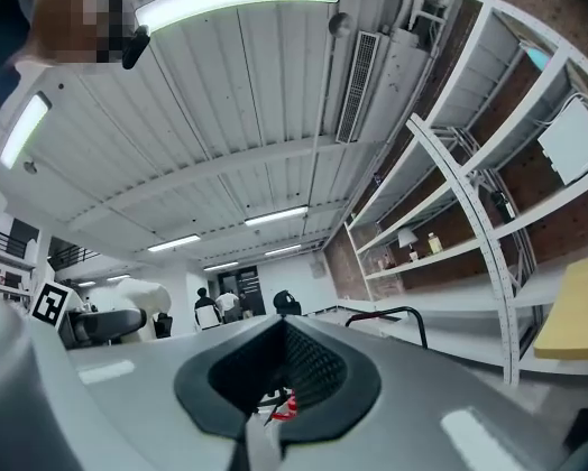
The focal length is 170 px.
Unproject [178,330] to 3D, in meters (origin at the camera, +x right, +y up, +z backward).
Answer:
(-3.089, -2.601, -3.679)

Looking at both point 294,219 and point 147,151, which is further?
point 294,219

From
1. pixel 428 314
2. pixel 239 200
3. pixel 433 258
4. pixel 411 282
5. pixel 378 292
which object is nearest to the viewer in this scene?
pixel 433 258

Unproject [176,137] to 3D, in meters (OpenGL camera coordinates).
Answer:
(-1.262, 1.063, -1.432)

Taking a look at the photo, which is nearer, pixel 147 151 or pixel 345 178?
pixel 147 151

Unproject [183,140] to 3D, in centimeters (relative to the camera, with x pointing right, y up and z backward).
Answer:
(-121.7, 105.0, -150.3)

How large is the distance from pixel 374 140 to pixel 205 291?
4.288 meters

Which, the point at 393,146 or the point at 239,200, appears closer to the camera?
the point at 393,146

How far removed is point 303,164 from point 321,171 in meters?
0.410

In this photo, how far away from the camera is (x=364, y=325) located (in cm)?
354.0

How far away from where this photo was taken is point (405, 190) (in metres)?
1.803

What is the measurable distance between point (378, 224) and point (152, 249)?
13.937 ft

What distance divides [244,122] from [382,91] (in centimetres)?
143.5

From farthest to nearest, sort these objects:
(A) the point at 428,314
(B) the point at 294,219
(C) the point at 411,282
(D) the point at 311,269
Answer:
(D) the point at 311,269
(B) the point at 294,219
(C) the point at 411,282
(A) the point at 428,314

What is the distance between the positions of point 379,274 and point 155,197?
11.084 ft

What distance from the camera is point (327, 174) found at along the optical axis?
2840 millimetres

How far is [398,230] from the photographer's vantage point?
1.645 metres

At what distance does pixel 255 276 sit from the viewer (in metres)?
5.553

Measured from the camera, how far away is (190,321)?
3.846 metres

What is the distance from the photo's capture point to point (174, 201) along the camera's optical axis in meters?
2.325

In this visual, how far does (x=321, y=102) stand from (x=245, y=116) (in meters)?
0.787

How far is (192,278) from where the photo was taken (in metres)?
4.520

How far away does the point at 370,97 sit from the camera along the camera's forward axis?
132.0 centimetres
